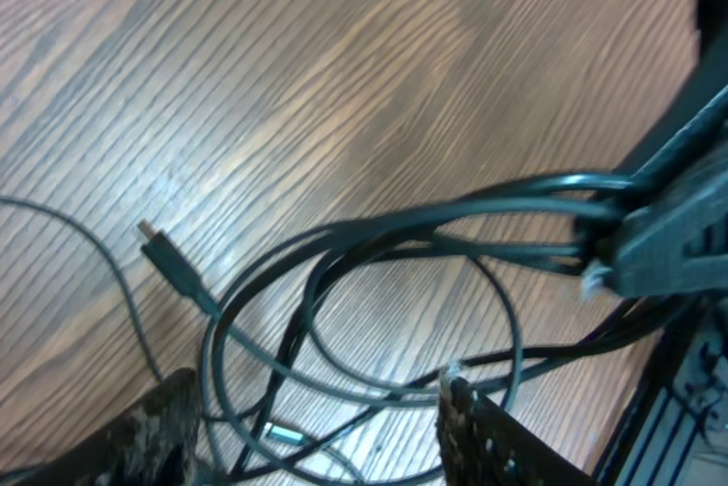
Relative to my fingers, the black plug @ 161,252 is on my left.
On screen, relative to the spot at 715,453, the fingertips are higher.
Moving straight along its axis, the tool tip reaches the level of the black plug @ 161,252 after 16.0 centimetres.
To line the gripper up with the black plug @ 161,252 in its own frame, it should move 9.5 centimetres left and 5.3 centimetres down.
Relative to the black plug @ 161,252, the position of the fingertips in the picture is lower.
